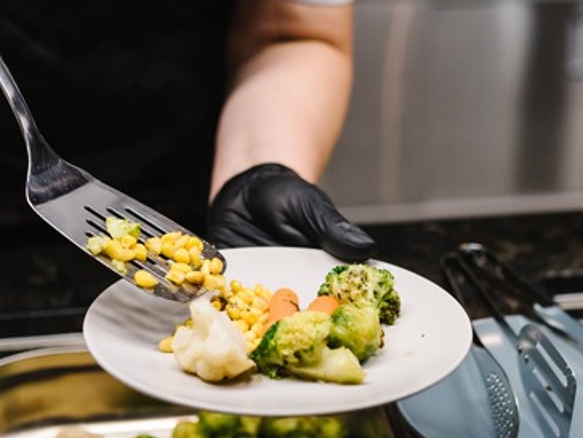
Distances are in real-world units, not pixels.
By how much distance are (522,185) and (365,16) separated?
878mm

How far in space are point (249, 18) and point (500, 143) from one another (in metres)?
2.21

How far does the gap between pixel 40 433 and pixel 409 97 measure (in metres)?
2.55

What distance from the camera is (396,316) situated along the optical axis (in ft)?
3.25

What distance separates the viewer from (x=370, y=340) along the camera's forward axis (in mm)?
922

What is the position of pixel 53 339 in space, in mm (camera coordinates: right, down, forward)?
(-290, 146, 1378)

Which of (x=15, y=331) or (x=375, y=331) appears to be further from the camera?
(x=15, y=331)

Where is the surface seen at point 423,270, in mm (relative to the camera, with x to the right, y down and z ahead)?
(180, 70, 1514)

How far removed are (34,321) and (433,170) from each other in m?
2.57

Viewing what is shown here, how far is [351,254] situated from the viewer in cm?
105

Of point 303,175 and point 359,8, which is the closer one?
point 303,175

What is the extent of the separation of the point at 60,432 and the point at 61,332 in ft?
0.48

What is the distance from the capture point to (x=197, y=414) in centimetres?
133

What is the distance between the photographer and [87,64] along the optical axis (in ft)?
5.69

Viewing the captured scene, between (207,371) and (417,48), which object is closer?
(207,371)

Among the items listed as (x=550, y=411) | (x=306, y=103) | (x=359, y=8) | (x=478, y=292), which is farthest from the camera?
(x=359, y=8)

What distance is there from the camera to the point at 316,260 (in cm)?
109

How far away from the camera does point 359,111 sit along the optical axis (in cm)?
367

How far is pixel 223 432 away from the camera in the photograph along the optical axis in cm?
126

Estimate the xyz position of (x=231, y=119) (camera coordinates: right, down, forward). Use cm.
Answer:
(-9, -14, 162)

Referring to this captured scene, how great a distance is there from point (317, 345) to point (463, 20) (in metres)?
2.88

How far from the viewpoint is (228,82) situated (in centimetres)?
184

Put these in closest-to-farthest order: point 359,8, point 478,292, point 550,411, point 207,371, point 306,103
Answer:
point 207,371 < point 550,411 < point 478,292 < point 306,103 < point 359,8
